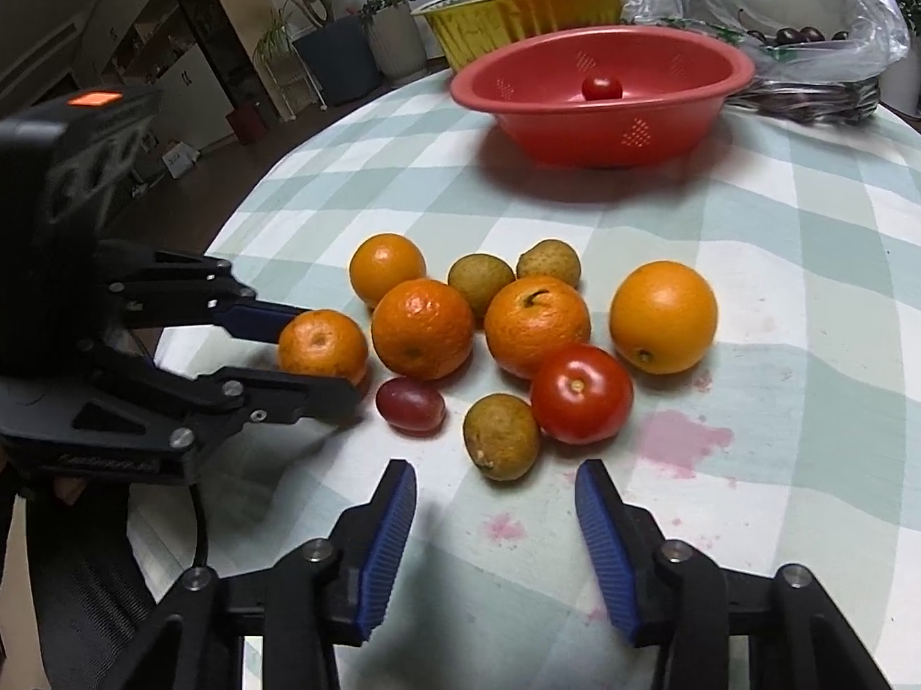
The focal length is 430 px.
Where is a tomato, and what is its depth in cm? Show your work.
Pixel: (581, 392)
Edges: (536, 373), (627, 418)
Size in pixels = √((627 - 536)² + (418 - 373)²) = 102 px
Real size ≈ 3.0 cm
Depth = focal length · real size / size in pixels = 430 · 3.0 / 102 = 12.6 cm
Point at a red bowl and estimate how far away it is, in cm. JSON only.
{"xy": [678, 78], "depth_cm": 24.2}
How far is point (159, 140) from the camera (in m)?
2.892
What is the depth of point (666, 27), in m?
0.235
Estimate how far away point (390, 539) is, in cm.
9.1
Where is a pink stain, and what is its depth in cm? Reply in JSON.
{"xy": [678, 442], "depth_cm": 12.9}
